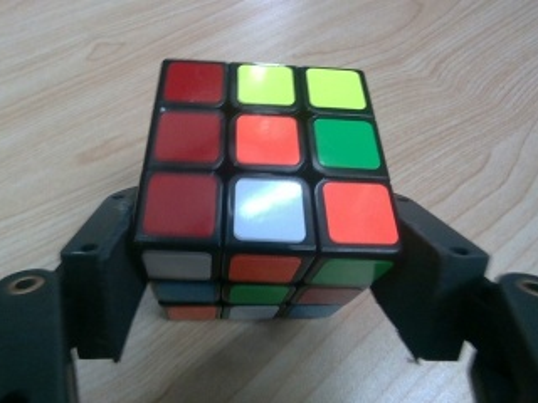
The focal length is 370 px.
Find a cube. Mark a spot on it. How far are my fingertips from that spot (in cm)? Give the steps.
Where the fingertips would meet: at (253, 226), depth ≈ 11.4 cm
Cube: at (268, 239), depth ≈ 6.8 cm
Forward = object depth - fingertip depth = 6.8 - 11.4 = -4.6 cm
Right of the fingertips ≈ -0.1 cm
Down from the fingertips ≈ 0.0 cm
Straight-line distance = √(forward² + right² + down²) = √((-4.6)² + (-0.1)² + 0.0²) = 4.6 cm
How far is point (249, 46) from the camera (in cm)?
19.0
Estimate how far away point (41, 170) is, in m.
0.15
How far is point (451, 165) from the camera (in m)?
0.16
